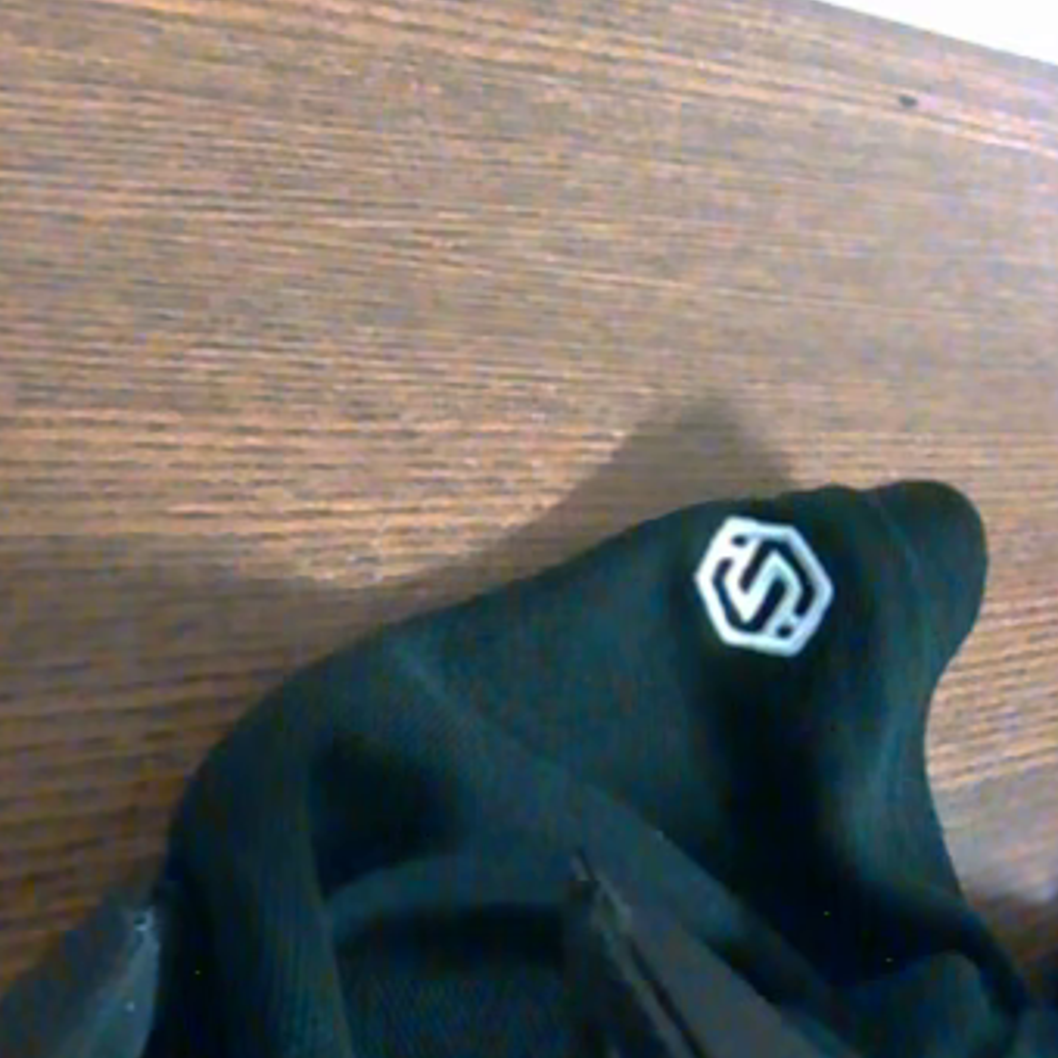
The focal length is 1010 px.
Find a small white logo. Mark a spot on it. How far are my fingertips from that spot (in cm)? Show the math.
Where the fingertips would meet: at (375, 905), depth: about 9.5 cm
Small white logo: at (760, 577), depth: about 13.3 cm
Forward = object depth - fingertip depth = 13.3 - 9.5 = 3.8 cm
Right of the fingertips: about 5.0 cm
Down from the fingertips: about -3.0 cm
Distance = sqrt(forward^2 + right^2 + down^2) = sqrt(3.8^2 + 5.0^2 + (-3.0)^2) = 7.0 cm
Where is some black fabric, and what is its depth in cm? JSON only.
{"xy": [546, 726], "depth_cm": 12.4}
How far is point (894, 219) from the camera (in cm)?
19.2
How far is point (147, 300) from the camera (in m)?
0.124
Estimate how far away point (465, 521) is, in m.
0.138
